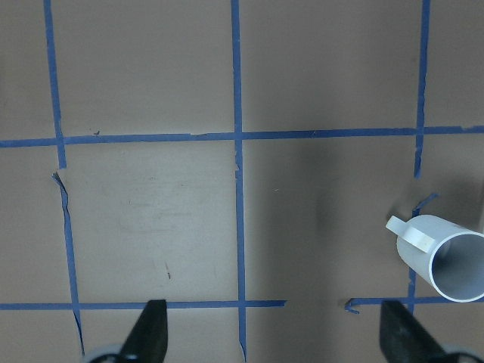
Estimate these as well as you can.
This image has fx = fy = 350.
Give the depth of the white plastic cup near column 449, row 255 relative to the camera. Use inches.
18.5 in
